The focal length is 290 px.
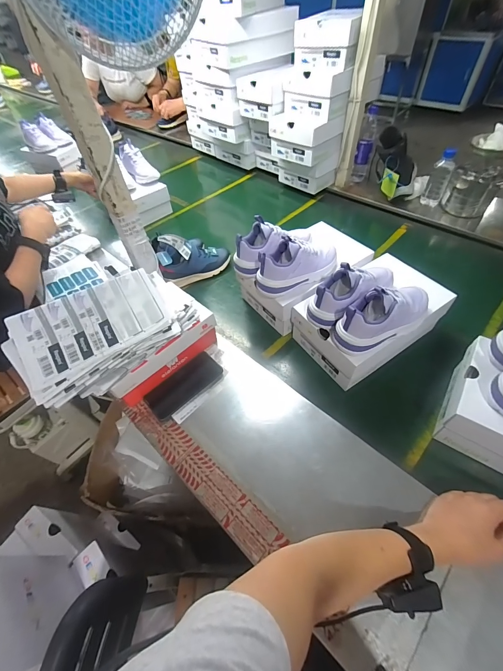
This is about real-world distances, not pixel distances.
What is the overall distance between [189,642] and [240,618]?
0.053 meters

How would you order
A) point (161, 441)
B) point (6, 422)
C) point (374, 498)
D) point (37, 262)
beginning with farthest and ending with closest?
point (6, 422) → point (37, 262) → point (161, 441) → point (374, 498)

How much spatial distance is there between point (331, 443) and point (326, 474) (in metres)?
0.053

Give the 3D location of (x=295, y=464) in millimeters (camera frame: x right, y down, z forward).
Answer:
(78, 229, 517)

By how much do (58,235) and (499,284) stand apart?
1345 mm

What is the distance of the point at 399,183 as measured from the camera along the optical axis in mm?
965

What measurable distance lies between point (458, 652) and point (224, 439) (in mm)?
415

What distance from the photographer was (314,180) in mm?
1047

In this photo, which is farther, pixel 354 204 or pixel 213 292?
pixel 354 204

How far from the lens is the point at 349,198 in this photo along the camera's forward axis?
1105mm

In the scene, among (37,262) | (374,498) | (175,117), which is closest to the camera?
(374,498)

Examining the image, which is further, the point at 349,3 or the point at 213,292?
the point at 349,3

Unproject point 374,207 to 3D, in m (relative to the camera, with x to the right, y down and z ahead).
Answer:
(0.453, -0.471, 1.080)

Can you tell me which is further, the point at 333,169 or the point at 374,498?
the point at 333,169

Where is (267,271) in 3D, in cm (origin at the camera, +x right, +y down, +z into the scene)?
(3.4, -13.2, 60.9)

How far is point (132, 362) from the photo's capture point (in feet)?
1.759

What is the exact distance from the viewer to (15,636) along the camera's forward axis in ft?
1.398

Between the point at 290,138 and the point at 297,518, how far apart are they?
1072mm

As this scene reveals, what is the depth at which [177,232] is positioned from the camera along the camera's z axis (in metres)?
1.135

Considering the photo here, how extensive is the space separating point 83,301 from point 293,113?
93.6 centimetres

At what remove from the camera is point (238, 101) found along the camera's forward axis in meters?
1.047

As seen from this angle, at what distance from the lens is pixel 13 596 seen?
0.452 m

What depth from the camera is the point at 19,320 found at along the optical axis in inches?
19.23
